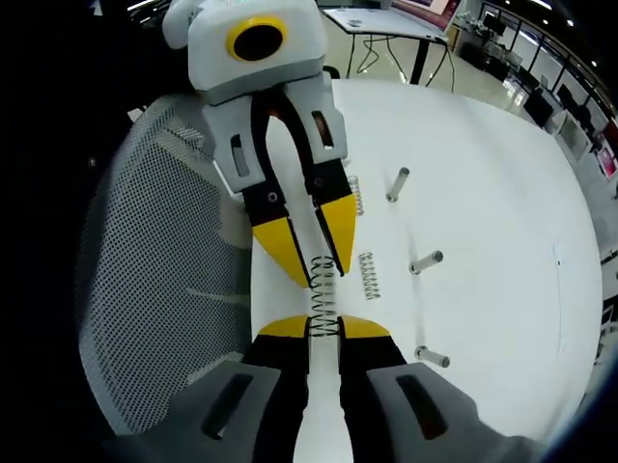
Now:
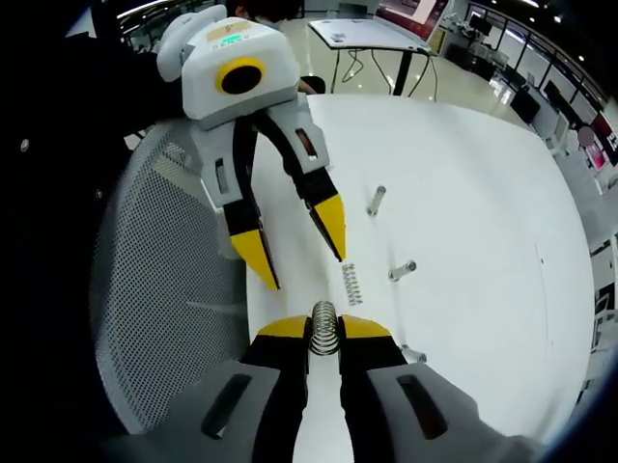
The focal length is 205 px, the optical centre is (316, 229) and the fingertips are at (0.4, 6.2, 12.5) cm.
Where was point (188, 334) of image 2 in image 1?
[187, 324]
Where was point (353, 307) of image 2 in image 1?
[369, 302]
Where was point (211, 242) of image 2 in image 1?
[215, 224]
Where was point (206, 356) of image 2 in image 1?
[204, 350]
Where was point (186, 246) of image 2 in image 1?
[187, 228]
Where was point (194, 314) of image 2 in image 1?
[194, 303]
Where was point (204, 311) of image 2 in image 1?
[205, 299]
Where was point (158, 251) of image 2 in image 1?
[156, 232]
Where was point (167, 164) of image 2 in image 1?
[171, 139]
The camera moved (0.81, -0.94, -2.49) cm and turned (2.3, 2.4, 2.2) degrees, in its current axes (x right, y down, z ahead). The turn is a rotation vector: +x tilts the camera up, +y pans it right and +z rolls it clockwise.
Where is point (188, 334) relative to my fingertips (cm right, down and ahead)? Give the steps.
Match in image 1: (187, 324)
Lens distortion: too large to triangulate
Estimated depth ≈ 18.3 cm
Right of the camera ≈ -15.0 cm
Down from the camera ≈ 12.3 cm
Offset = (right, down, depth) - fingertips = (-15.0, 12.3, 18.3) - (0.4, 6.2, 12.5) = (-15.4, 6.1, 5.8) cm
Between the fingers? no
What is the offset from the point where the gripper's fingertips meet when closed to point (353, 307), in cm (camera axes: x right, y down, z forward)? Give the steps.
Match in image 1: (369, 302)
Lens distortion: too large to triangulate
Estimated depth ≈ 23.5 cm
Right of the camera ≈ 4.5 cm
Down from the camera ≈ 9.5 cm
Offset = (right, down, depth) - fingertips = (4.5, 9.5, 23.5) - (0.4, 6.2, 12.5) = (4.1, 3.3, 11.0) cm
Between the fingers? no
